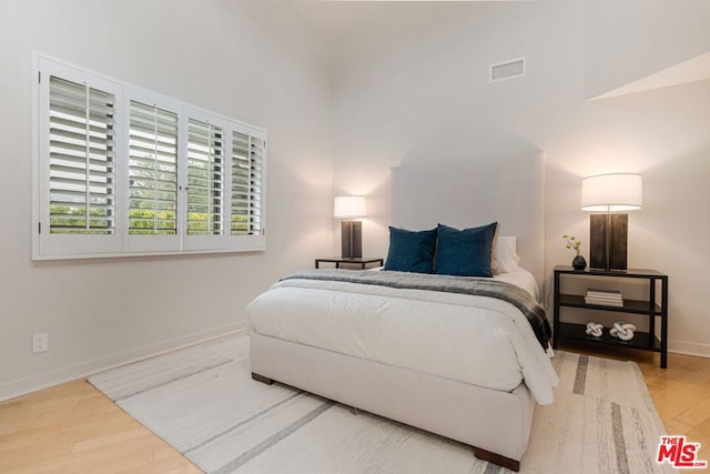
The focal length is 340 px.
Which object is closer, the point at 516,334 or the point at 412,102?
the point at 516,334

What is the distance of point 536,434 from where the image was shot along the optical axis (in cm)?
168

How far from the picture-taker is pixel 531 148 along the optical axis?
3.42 metres

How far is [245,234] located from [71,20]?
2024 mm

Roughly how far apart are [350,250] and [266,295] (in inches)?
84.8

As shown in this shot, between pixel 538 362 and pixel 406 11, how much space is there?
4.08m

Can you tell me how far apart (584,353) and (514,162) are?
183 centimetres

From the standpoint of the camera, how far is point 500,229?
136 inches

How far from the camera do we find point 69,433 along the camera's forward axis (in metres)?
1.71

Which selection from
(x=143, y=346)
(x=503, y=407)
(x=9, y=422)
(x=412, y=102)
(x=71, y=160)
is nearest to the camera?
(x=503, y=407)

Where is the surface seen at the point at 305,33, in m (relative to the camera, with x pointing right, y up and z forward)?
(-0.61, 2.50, 4.22)

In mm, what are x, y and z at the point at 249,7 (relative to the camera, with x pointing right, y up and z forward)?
(-1077, 2335, 3482)

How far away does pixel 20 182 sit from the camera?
2.09m

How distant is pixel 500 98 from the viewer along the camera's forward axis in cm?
357

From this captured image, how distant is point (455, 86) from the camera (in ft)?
12.5

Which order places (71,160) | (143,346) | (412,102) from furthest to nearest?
(412,102) > (143,346) > (71,160)

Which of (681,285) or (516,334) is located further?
(681,285)

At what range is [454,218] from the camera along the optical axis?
369 centimetres

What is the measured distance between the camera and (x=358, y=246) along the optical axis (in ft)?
14.4

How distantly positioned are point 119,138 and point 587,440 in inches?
134

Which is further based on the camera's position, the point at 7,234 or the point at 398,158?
the point at 398,158

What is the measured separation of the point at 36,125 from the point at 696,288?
4961 millimetres

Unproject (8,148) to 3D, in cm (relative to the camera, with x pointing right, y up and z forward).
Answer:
(-207, 53, 204)
